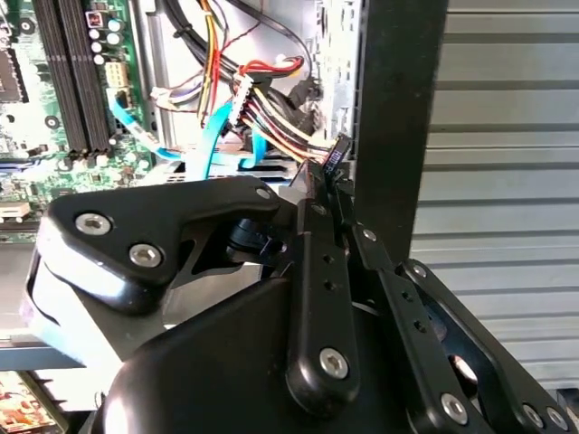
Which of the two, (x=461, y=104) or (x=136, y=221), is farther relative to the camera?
(x=461, y=104)

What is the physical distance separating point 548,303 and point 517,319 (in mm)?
42

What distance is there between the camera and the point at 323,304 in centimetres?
7.8

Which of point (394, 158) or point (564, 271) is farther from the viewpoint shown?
point (564, 271)

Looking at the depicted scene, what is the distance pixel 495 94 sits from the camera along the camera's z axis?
340 mm

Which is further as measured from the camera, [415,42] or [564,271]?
[564,271]

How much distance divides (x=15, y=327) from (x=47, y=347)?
0.026m

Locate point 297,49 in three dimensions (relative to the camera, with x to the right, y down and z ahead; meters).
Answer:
(0.008, -0.142, 0.305)

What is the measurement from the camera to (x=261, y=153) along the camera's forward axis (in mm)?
247

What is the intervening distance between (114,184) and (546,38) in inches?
16.58

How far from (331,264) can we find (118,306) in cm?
5.0

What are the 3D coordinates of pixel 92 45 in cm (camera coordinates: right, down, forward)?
(-15.3, -13.3, 27.8)

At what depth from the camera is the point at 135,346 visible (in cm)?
6.5

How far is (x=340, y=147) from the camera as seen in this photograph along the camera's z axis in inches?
6.03

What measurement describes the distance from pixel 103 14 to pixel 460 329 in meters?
0.320

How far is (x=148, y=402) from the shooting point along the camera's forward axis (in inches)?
2.04

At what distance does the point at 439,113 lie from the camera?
34.5 cm

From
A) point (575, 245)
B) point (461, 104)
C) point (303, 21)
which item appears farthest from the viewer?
point (575, 245)

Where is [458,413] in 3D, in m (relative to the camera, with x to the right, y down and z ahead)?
(0.033, 0.038, 0.068)

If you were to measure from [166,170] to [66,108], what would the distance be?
11.4 centimetres

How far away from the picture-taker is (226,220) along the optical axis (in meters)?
0.103

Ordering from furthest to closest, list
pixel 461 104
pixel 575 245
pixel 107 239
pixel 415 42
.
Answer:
pixel 575 245 > pixel 461 104 > pixel 415 42 > pixel 107 239

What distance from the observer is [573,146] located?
1.198 feet
